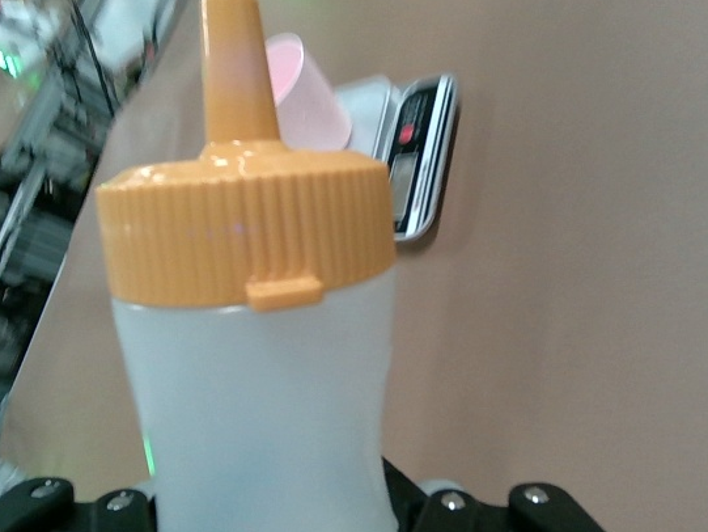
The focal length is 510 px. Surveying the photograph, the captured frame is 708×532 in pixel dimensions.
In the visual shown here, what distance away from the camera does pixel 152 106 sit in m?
0.801

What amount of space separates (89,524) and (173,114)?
0.733 metres

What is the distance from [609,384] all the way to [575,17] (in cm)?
28.4

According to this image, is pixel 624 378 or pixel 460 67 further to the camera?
pixel 460 67

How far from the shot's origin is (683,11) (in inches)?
13.59

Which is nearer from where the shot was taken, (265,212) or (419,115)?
(265,212)

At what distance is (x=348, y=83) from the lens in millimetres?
527

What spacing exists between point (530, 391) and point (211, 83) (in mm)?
278

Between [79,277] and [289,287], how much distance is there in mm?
746

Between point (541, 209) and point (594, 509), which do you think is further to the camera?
point (541, 209)

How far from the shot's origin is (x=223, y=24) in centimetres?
8.4

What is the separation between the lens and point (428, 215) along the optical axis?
0.376 m

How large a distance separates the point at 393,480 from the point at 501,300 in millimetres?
237

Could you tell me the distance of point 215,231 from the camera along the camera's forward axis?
72mm

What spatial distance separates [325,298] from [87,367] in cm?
63.3

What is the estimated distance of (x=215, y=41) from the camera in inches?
3.31

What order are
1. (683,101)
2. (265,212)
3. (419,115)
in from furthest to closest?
1. (419,115)
2. (683,101)
3. (265,212)

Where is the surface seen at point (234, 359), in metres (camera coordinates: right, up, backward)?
(-0.018, -0.014, -0.077)

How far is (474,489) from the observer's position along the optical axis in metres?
0.303

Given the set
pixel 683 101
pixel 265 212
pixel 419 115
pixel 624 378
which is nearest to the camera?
pixel 265 212

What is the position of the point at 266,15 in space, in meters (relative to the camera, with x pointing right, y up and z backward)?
(-0.121, 0.346, -0.695)

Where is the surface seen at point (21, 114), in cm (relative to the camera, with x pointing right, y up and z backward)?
(-88.3, 40.2, -132.0)

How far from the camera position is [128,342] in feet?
0.275
